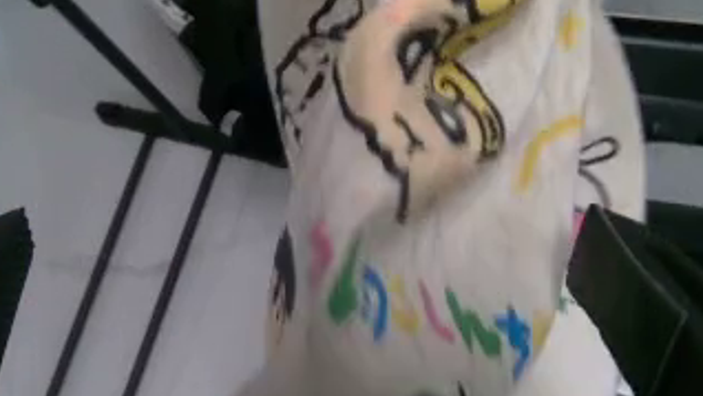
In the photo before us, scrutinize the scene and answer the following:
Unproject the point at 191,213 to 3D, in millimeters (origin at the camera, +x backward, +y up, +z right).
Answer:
(-1236, -27, -280)

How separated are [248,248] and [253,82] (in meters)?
0.476

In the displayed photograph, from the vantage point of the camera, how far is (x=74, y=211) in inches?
50.42

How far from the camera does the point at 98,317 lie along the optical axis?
3.933 feet

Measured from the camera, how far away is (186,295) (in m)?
1.185

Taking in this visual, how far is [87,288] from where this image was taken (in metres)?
1.220

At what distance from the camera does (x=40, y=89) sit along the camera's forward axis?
54.46 inches

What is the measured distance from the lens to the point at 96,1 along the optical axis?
4.711ft

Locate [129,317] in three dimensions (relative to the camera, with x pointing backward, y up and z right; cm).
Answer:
(-119.0, -20.5, -38.1)

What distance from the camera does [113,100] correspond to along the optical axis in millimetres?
1346

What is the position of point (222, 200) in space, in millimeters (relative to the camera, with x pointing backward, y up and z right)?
(-1237, -4, -225)

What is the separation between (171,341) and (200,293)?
0.094 metres

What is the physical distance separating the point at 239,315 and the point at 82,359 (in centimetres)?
29.1

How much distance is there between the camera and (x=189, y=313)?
117.3 cm

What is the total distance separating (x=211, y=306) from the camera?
1171mm
